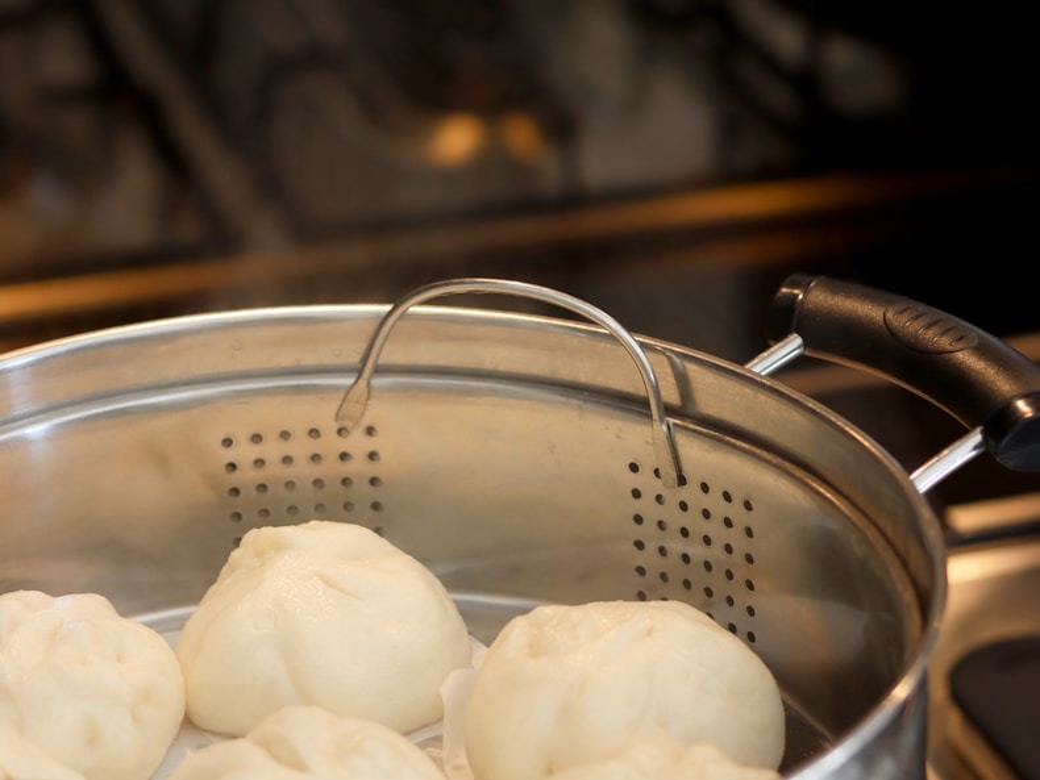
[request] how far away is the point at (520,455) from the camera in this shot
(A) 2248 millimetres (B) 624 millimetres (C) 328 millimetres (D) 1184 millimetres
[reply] (B) 624 millimetres
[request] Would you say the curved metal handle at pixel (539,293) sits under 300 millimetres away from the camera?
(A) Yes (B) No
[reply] (B) No
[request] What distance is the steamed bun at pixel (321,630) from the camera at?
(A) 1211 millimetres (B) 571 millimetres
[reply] (B) 571 millimetres
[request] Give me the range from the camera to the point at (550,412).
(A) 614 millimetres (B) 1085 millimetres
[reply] (A) 614 millimetres
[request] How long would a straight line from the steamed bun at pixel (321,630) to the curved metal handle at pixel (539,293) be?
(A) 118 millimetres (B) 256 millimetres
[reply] (A) 118 millimetres
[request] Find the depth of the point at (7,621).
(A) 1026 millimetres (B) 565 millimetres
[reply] (B) 565 millimetres
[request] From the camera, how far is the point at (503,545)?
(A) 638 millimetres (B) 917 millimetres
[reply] (A) 638 millimetres
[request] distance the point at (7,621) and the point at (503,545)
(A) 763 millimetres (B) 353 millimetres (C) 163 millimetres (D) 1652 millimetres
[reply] (C) 163 millimetres
